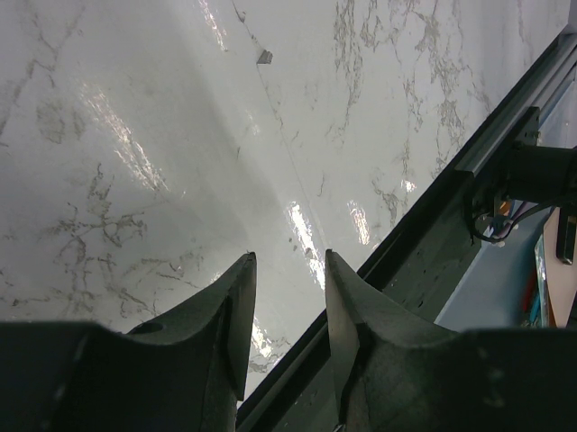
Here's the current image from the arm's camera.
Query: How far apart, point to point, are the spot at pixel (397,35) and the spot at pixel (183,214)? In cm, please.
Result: 17.1 cm
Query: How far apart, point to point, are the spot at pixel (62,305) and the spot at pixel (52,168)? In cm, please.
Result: 4.7 cm
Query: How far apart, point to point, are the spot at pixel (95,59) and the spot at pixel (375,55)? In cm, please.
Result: 15.3 cm
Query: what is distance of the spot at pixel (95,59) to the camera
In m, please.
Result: 0.111 m
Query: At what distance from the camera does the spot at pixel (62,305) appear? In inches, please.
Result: 4.8 in
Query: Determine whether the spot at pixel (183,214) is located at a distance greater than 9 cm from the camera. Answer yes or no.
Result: yes
